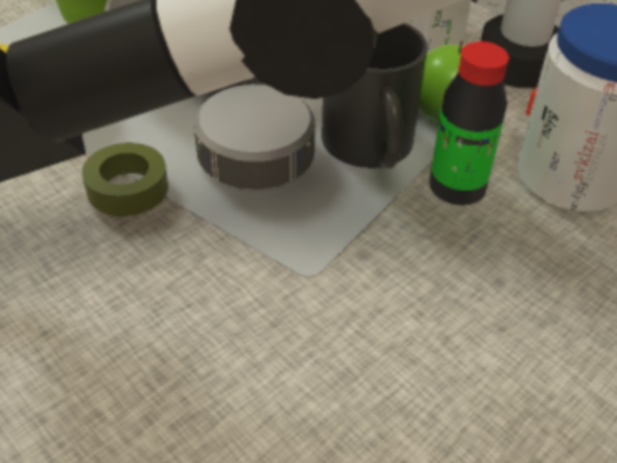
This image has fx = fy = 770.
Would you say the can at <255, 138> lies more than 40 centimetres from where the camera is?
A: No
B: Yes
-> B: Yes
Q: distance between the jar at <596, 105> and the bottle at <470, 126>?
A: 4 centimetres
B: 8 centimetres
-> B: 8 centimetres
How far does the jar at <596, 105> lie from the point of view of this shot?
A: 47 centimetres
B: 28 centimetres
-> A: 47 centimetres
